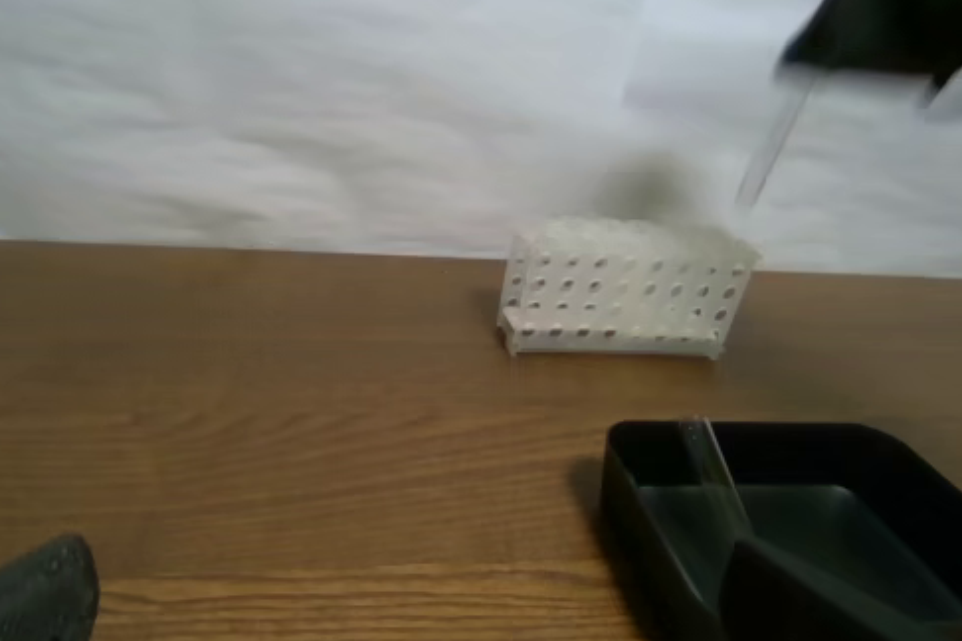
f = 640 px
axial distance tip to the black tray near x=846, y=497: 25 centimetres.
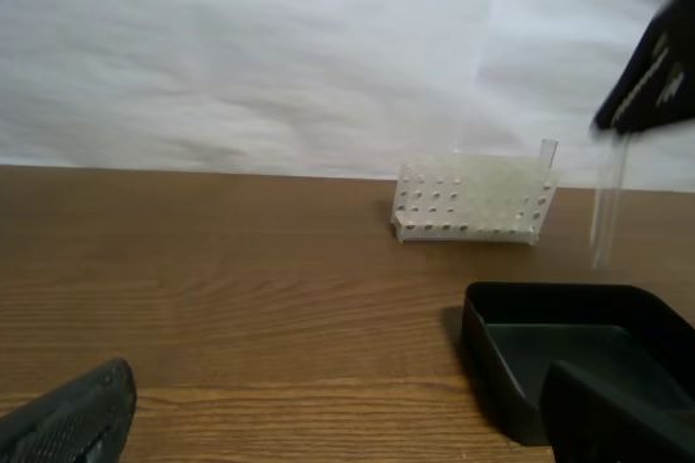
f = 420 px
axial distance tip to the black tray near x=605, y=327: 25 centimetres.
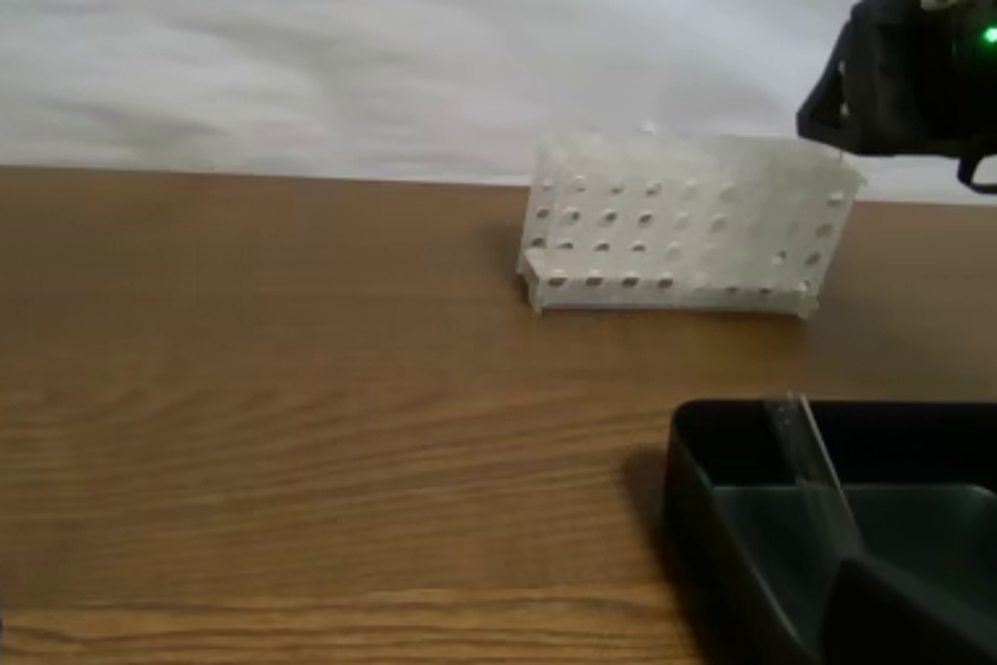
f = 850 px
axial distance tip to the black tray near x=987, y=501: 25 centimetres.
